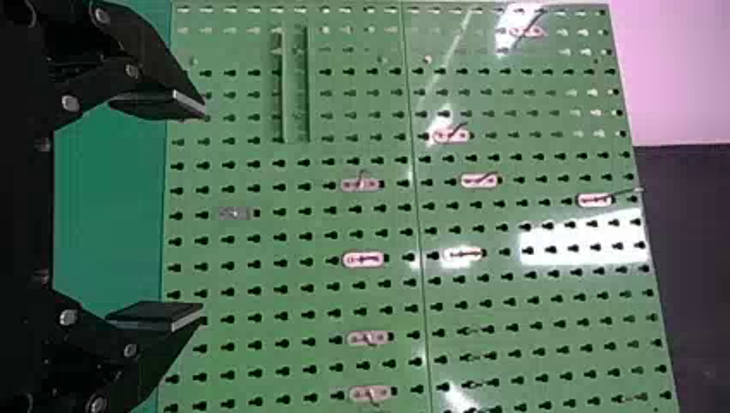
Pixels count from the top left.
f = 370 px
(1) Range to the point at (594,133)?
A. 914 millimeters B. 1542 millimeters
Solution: A
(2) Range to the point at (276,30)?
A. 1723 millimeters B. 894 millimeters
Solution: B
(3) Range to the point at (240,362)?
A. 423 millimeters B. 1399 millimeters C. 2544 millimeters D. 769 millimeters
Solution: D
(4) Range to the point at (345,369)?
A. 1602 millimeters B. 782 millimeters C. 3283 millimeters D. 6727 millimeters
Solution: B
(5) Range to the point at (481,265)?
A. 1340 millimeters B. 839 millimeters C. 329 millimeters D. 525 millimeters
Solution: B
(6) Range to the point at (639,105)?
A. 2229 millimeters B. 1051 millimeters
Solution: B
